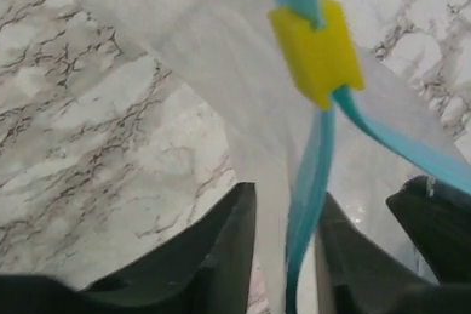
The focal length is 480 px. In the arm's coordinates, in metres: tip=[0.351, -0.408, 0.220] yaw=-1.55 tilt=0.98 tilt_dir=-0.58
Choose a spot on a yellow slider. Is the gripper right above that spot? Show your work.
Yellow slider: pixel (316, 51)
Going straight down, the gripper lands at: (91, 142)
Error right in the picture ~ -0.015 m (measured in the arm's xy plane; from this camera angle, the point appears right of the landing spot)
Error up in the picture ~ 0.043 m
Picture right, in the arm's axes = (cos(yaw), sin(yaw)) = (cos(-1.55), sin(-1.55)) = (0.021, -1.000)
Picture up, in the arm's axes = (-sin(yaw), cos(yaw)) = (1.000, 0.021)
Move = error right * picture right + error up * picture up = -0.015 * (0.021, -1.000) + 0.043 * (1.000, 0.021) = (0.043, 0.016) m
Goal = tip + move = (0.351, -0.408) + (0.043, 0.016) = (0.394, -0.392) m
Distance to move = sqrt(0.043**2 + 0.016**2) = 0.046 m
Lined up (within 0.02 m)? 0.046 >= 0.02, so no
